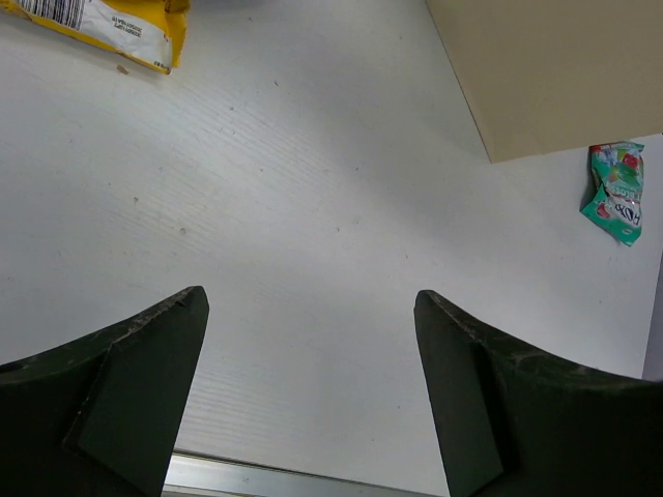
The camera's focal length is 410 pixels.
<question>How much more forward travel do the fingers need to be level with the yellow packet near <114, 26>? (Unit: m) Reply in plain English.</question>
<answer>Still 0.159 metres.</answer>
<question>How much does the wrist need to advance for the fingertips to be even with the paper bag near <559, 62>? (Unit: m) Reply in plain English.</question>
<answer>Roughly 0.262 metres.</answer>
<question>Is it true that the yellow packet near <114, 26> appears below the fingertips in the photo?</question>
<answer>No.</answer>
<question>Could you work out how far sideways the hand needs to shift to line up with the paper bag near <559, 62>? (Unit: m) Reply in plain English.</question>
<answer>Best guess: 0.205 metres right.</answer>
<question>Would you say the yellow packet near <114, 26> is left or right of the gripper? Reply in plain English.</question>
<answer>Left!</answer>
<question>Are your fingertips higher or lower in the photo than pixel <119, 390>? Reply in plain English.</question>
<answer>In the photo, the fingertips appear higher than pixel <119, 390>.</answer>
